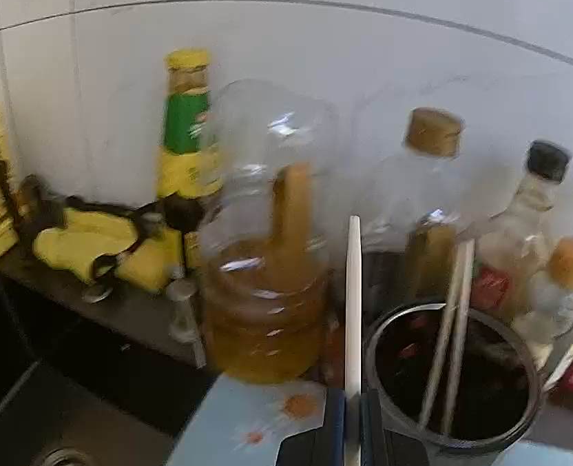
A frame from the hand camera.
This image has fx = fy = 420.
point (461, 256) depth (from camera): 9.4 in
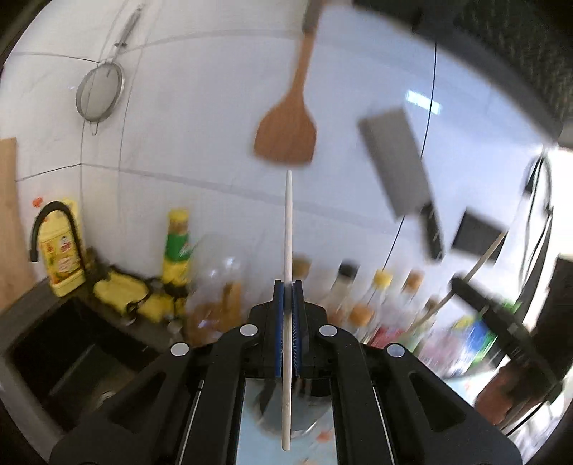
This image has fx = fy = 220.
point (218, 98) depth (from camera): 12.5 in
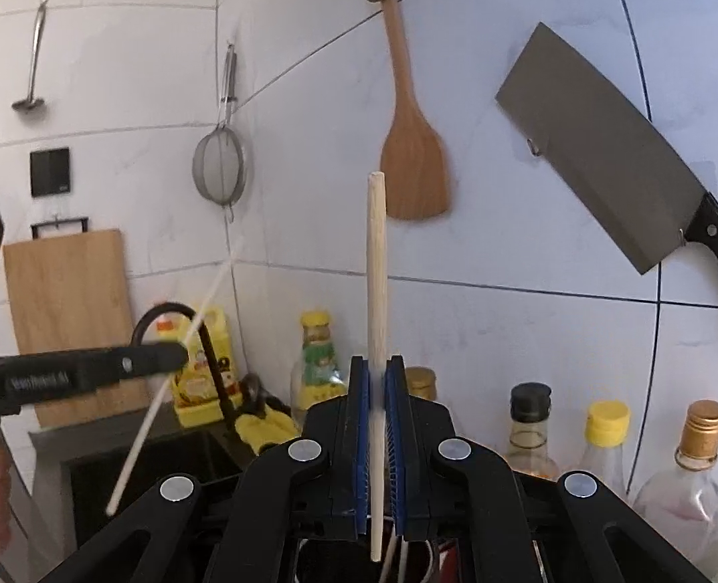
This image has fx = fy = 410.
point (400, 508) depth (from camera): 2.8 in
